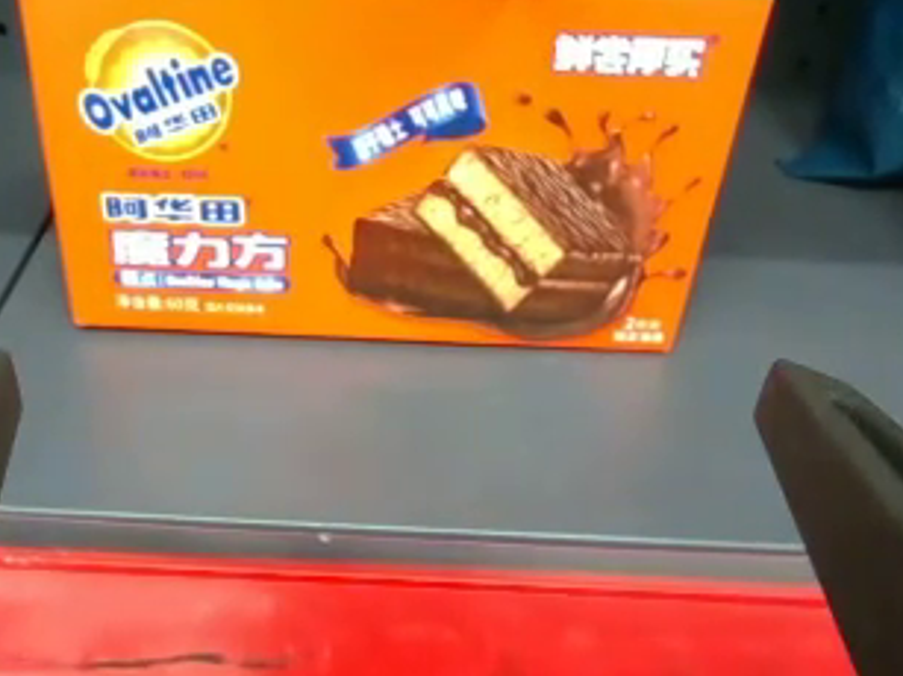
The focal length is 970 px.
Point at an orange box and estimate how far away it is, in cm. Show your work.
Location: (386, 136)
Endpoints: (43, 129), (728, 150)
Size in the image = √((728 − 43)² + (150 − 129)²) = 685 px
Physical size ≈ 16.5 cm
Depth = focal length × physical size / size in the image = 970 × 16.5 / 685 = 23.4 cm
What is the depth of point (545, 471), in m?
0.233
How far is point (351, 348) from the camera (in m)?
0.268
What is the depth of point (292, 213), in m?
0.245
